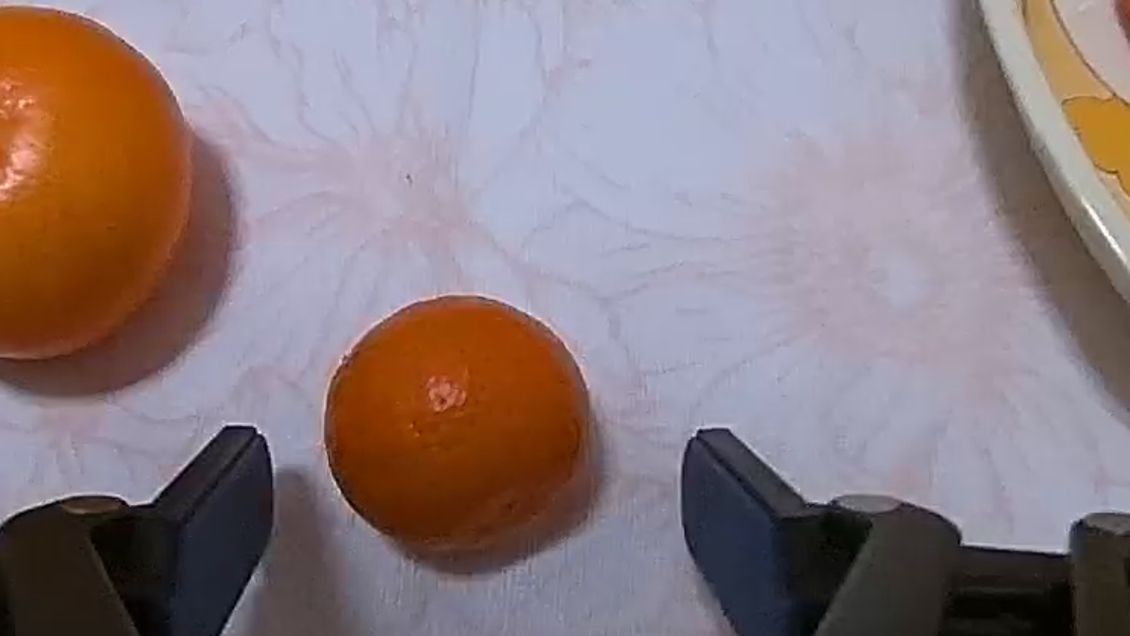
Input: Trimming the image from the top edge downward, which of the small mandarin at 458,423 or the large orange at 22,180 stays visible longer?
Output: The small mandarin.
Input: Viewing this photo upside down, on which side of the small mandarin at 458,423 does the large orange at 22,180 appear: right or left?
Output: Right.
Input: When swapping the large orange at 22,180 and the small mandarin at 458,423, which object travels toward the right of the frame: the large orange at 22,180 or the small mandarin at 458,423?
Output: The large orange.
Input: Calling sorted(objects, key=lambda o: o.y) on pixel coordinates with y pointing down, which is last, the large orange at 22,180 or the small mandarin at 458,423?
Output: The small mandarin.
Input: Counting pixel columns from the left edge, does the cream oval plate at 1018,40 come after the middle column?
Output: Yes.
Input: If this photo were printed on thin paper and viewed from the printed side, on which side would the cream oval plate at 1018,40 be: left or right?
Output: Right.
